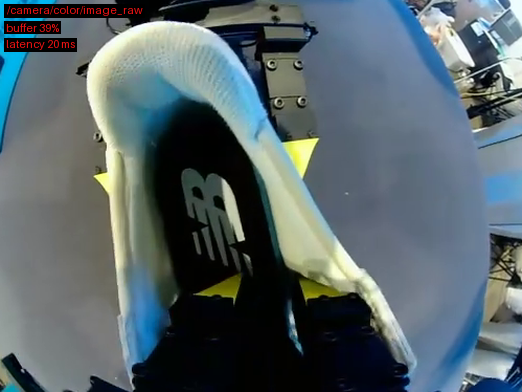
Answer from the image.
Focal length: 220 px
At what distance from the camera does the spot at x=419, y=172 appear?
Roughly 17.4 cm.
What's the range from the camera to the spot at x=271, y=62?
Roughly 9.4 cm.
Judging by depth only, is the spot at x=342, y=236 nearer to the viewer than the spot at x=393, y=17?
Yes.
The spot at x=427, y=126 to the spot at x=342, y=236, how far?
Roughly 15.9 cm.
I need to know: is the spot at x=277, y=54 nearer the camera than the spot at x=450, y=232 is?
Yes.
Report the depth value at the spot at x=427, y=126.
Roughly 18.1 cm.
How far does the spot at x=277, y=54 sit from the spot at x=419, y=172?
Roughly 17.3 cm.
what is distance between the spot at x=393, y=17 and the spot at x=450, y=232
Roughly 30.1 cm.
